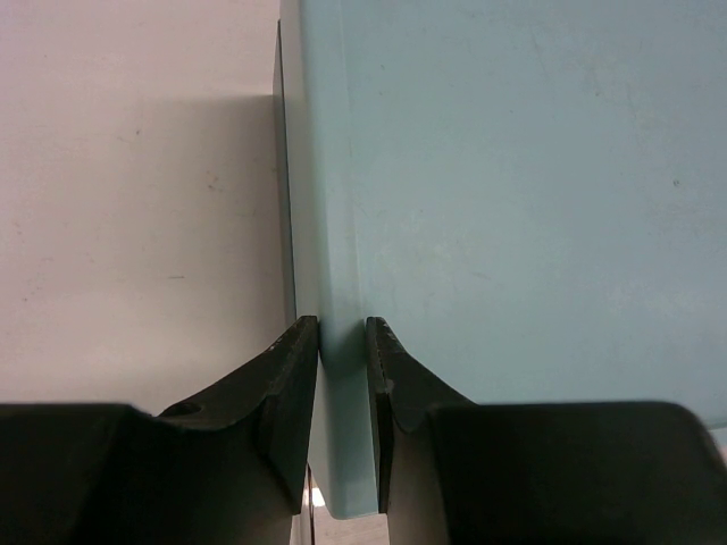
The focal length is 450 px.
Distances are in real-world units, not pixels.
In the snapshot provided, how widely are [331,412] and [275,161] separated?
0.222 m

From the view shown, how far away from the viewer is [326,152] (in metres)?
0.130

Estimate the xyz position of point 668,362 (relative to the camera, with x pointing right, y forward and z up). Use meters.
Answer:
(0.126, 0.183, -0.035)

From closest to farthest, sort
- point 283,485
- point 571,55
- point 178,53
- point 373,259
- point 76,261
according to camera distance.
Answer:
point 283,485 < point 373,259 < point 571,55 < point 76,261 < point 178,53

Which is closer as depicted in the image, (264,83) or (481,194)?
(481,194)

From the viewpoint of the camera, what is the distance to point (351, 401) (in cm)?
13.6

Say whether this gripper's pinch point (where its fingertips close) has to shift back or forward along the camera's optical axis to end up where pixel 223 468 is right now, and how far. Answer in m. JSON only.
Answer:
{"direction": "back", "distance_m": 0.097}

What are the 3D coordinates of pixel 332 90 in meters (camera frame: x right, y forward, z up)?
(-0.010, 0.132, 0.056)

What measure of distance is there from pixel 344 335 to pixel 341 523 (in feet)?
0.711

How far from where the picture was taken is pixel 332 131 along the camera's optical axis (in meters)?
0.130

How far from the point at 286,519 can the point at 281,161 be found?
257 millimetres

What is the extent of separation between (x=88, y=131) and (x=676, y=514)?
34.6 cm

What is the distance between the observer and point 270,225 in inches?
12.09

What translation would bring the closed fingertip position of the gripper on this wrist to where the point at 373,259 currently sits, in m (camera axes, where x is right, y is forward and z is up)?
(0.008, 0.013, 0.023)

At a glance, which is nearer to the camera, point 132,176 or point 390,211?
point 390,211

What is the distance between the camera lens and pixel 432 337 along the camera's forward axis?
6.51 inches

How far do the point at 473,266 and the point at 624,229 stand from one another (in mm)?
69

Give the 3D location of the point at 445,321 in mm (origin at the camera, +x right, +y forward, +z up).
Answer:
(30, 167, -16)

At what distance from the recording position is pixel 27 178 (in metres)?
0.276

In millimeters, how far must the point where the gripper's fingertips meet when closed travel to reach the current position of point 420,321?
30

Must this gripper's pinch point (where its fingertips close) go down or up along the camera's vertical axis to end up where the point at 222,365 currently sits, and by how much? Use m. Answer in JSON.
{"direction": "down", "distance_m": 0.040}

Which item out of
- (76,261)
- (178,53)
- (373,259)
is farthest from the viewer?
(178,53)

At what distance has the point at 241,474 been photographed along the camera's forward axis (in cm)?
5.2

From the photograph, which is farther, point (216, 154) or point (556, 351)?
point (216, 154)

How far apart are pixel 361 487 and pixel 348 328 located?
0.050 meters

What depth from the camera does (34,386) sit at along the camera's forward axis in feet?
0.869

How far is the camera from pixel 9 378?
26.3 cm
